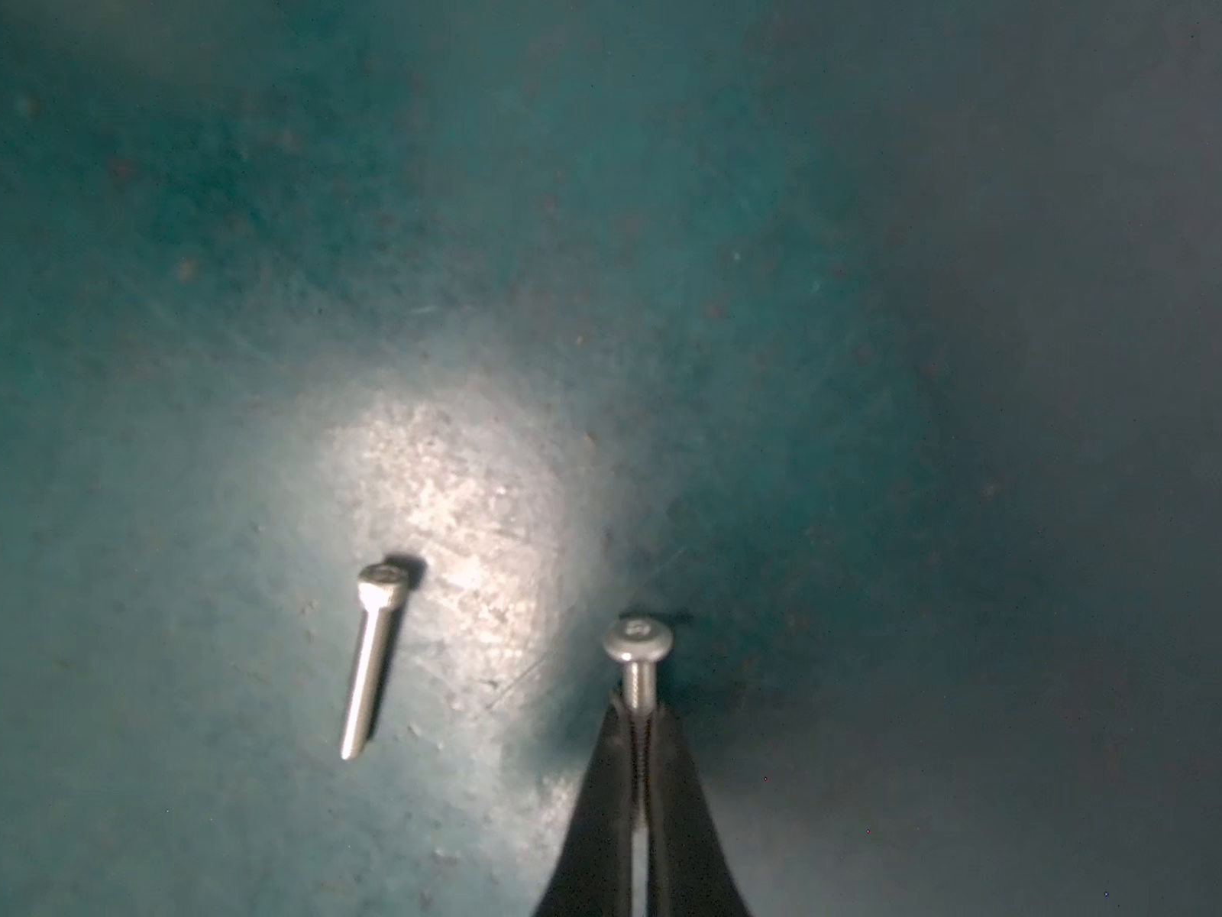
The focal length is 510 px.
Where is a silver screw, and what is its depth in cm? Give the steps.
Pixel: (382, 578)
Opposite edges: (367, 741), (385, 563)
Apparent size = √((385 - 367)² + (741 - 563)²) = 179 px
True size ≈ 3.4 cm
Distance from the camera = focal length × true size / apparent size = 510 × 3.4 / 179 = 9.7 cm
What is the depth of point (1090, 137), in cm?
8.6
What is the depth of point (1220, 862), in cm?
9.5
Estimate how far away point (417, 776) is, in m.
0.102
